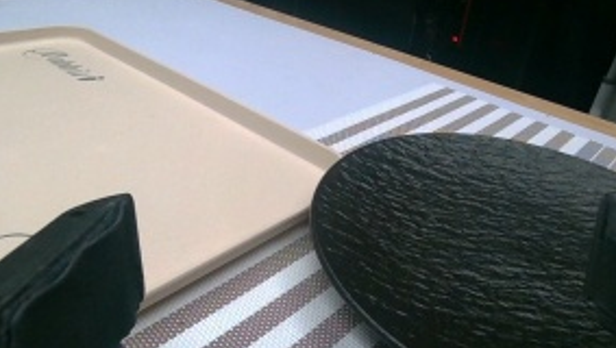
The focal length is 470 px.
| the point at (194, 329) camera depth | 187 mm |
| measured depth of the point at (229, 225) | 243 mm |
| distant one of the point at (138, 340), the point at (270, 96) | the point at (270, 96) |
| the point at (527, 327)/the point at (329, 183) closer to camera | the point at (527, 327) |
